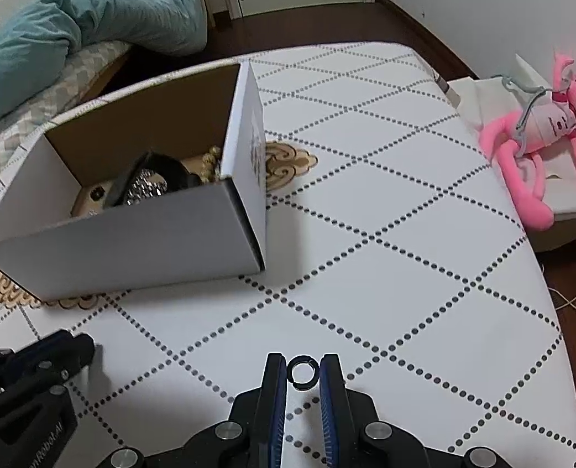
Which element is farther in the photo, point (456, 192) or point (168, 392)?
point (456, 192)

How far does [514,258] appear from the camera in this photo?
0.553 feet

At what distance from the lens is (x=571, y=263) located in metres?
0.59

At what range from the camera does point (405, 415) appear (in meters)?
0.13

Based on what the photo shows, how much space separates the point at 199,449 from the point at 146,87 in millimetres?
229

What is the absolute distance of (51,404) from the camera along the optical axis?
0.09 metres

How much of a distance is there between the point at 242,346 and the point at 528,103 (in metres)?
0.73

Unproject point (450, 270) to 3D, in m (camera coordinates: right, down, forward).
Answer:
(0.089, 0.018, 0.172)

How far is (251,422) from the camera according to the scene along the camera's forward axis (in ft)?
0.24

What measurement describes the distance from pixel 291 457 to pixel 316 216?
13.7 cm

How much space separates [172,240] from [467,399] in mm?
161

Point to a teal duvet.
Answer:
[45, 51]

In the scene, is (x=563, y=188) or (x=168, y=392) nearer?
(x=168, y=392)

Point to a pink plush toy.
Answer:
[541,141]

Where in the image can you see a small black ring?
(303,372)

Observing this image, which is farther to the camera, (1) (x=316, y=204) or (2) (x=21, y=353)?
(1) (x=316, y=204)

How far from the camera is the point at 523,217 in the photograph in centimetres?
43.5

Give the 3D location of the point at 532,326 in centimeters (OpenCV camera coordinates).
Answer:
(13.0, 4.5, 14.2)

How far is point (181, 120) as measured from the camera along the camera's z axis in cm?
23.7

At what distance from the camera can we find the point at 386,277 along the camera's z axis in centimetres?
17.6
